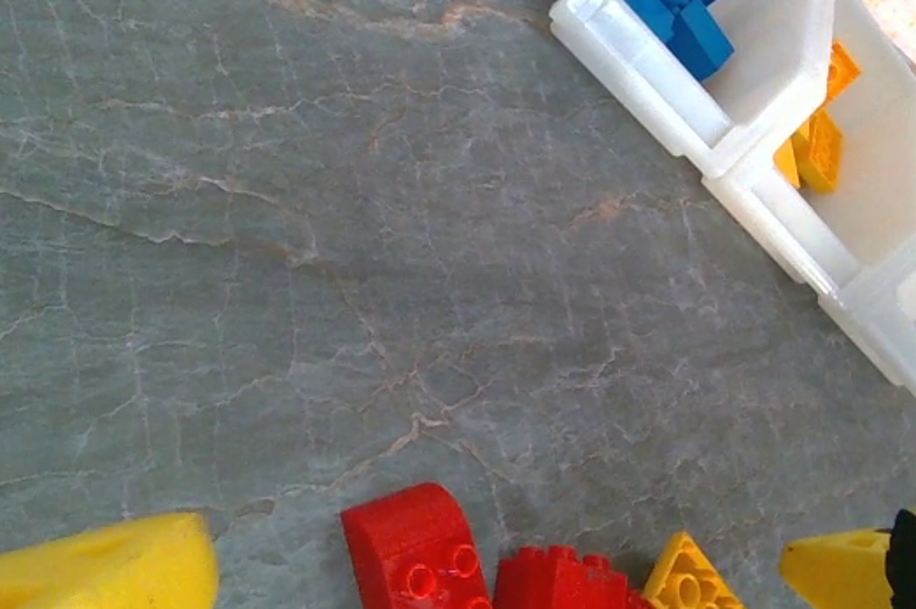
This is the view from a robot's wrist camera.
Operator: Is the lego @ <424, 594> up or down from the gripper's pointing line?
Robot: down
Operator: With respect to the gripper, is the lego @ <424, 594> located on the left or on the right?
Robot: left
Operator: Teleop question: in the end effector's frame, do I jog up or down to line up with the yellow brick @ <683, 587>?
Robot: down
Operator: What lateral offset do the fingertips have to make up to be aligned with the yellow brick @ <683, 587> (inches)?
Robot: right by 2.1 in
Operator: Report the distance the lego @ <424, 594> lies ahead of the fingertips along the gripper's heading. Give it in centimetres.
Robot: ~6.7 cm
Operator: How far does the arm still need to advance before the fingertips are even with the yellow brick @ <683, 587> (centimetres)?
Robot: ~12.2 cm
